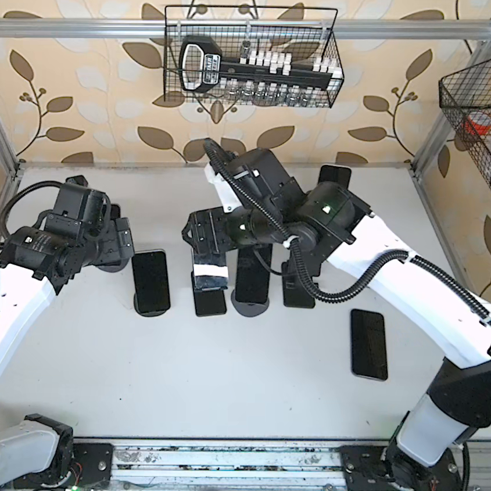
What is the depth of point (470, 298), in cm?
44.9
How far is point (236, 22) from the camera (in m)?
0.930
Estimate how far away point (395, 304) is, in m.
0.474
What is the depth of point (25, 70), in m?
1.038
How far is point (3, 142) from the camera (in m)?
1.198
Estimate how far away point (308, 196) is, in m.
0.505
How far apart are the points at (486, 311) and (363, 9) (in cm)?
72.6
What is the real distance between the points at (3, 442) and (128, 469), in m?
0.319
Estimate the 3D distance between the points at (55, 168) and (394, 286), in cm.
100.1
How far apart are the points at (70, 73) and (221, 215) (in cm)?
63.3
